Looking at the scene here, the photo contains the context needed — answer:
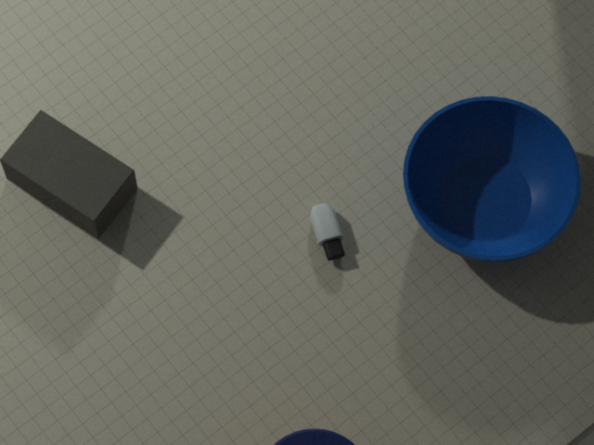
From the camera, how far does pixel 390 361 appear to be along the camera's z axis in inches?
44.56

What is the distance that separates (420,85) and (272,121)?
0.109 meters

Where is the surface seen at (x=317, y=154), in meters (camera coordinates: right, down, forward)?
(0.014, -0.047, 1.186)

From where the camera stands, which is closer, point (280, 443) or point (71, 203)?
point (280, 443)

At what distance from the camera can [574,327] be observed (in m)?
1.143

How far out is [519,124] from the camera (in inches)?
46.02

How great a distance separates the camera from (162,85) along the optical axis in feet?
3.946

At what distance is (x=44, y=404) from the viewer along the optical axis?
1117 mm

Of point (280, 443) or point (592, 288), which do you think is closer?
point (280, 443)

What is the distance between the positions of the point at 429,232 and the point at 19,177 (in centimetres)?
27.7

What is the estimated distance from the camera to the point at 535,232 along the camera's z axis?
1.153 m

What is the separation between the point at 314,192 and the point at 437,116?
0.328 feet

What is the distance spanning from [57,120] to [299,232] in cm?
18.0

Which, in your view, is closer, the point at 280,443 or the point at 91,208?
the point at 280,443

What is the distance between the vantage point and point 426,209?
1157mm

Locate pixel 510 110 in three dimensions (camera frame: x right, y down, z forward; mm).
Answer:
(146, -76, 1163)

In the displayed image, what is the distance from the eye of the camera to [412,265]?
1.157 m
